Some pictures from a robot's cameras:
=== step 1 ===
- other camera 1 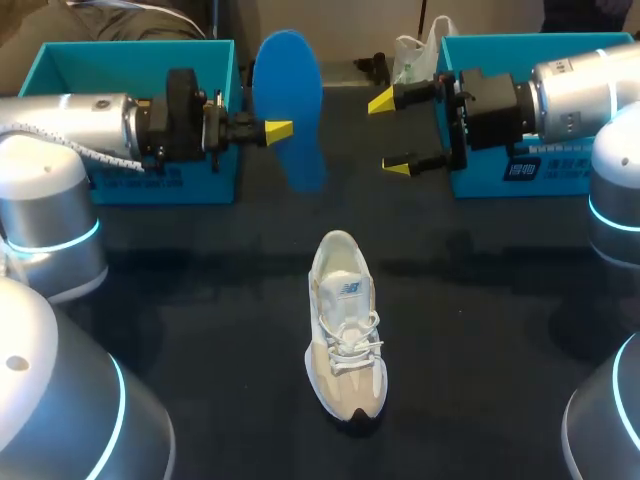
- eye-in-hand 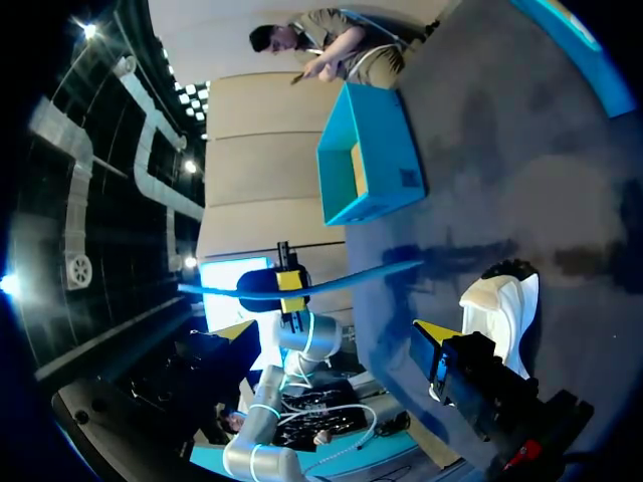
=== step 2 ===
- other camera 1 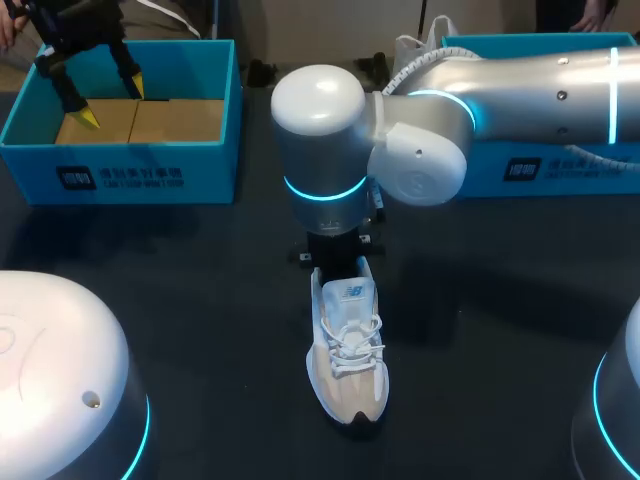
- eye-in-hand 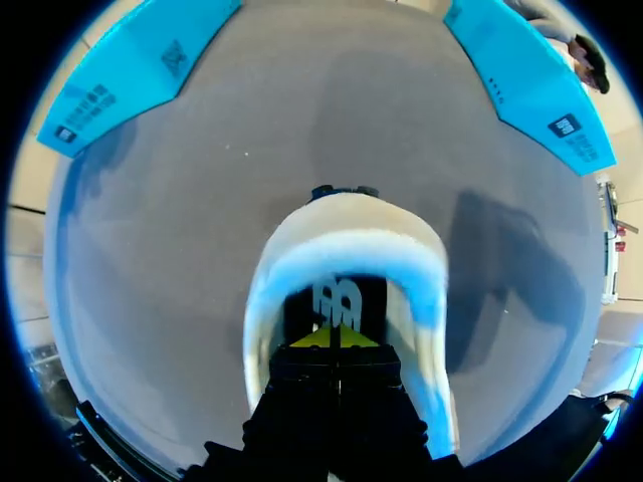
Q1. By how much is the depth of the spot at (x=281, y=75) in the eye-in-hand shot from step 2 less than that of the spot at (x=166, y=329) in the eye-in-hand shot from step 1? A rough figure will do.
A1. 3361 millimeters

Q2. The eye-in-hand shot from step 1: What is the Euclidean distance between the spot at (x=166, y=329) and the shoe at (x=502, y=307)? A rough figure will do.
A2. approx. 5690 millimeters

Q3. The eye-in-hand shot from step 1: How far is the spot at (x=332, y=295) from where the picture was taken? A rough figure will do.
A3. approx. 2074 millimeters

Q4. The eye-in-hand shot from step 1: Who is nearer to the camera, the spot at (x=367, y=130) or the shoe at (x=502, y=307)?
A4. the shoe at (x=502, y=307)

